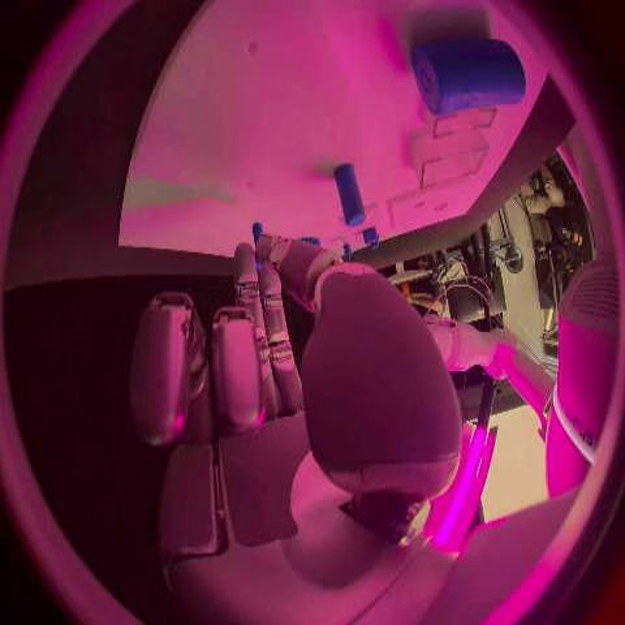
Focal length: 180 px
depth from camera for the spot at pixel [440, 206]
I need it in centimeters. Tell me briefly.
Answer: Measured from the camera, the spot at pixel [440, 206] is 20.7 centimeters away.
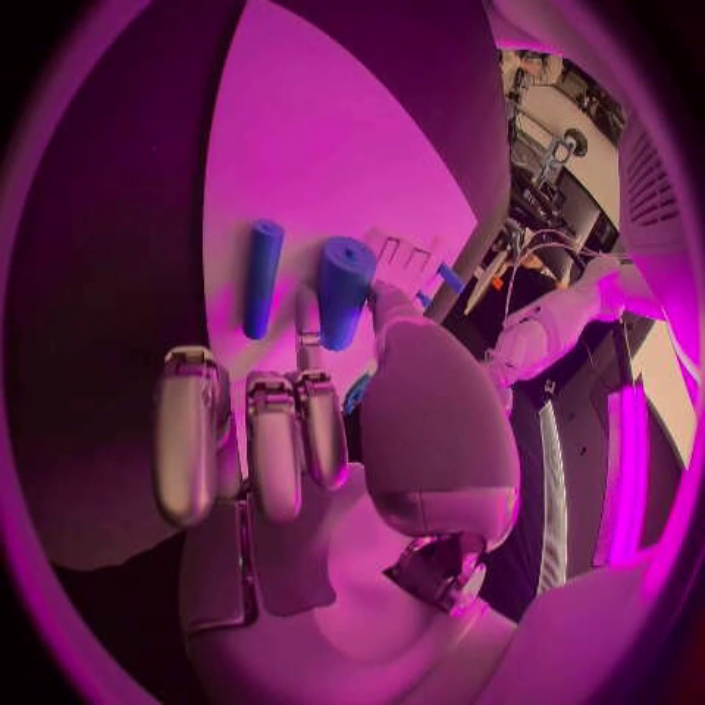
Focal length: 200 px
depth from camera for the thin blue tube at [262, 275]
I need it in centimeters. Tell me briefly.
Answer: Measured from the camera, the thin blue tube at [262, 275] is 8.0 centimeters away.
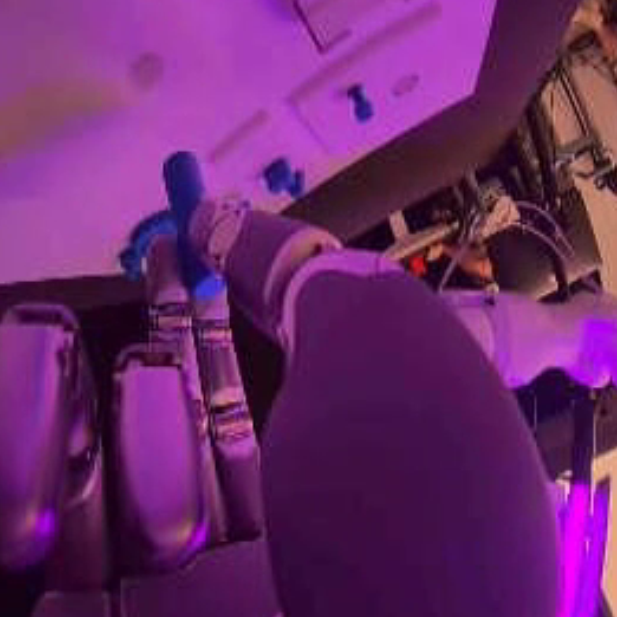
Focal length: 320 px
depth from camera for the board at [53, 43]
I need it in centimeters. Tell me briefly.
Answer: Measured from the camera, the board at [53, 43] is 8.4 centimeters away.
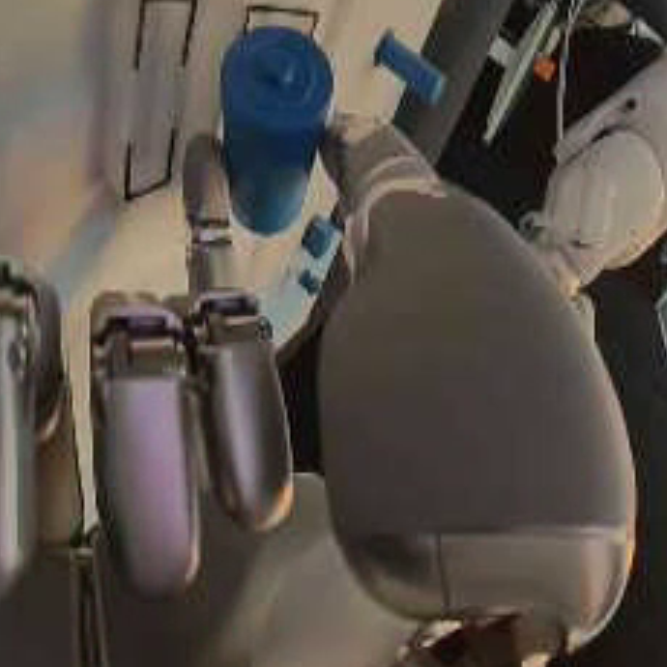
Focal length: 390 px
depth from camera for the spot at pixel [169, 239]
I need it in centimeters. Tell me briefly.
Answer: Measured from the camera, the spot at pixel [169, 239] is 15.9 centimeters away.
